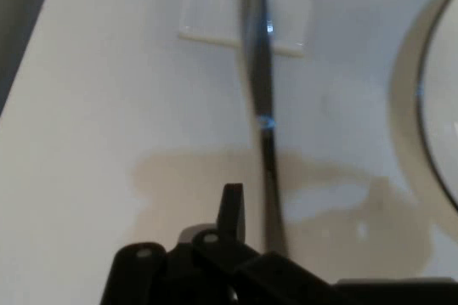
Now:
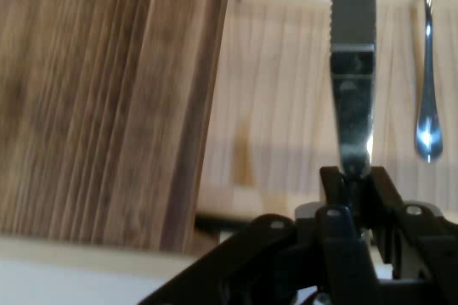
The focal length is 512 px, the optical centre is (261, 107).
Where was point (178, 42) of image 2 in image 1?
out of view
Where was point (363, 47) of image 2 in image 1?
moved
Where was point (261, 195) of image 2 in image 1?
out of view
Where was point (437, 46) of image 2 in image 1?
out of view
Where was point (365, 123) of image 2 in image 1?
moved
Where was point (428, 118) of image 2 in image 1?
out of view
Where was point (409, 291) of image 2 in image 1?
on the gripper
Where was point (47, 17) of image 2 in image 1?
out of view
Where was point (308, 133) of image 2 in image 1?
out of view
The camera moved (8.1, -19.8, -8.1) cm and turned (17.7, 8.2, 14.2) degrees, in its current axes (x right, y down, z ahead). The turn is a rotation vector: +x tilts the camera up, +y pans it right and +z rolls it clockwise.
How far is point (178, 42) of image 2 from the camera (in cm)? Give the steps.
In image 1: out of view, so can't triangulate
Estimated depth: about 34.0 cm
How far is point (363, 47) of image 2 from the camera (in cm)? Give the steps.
In image 1: it moved, so can't triangulate
Estimated depth: about 14.6 cm
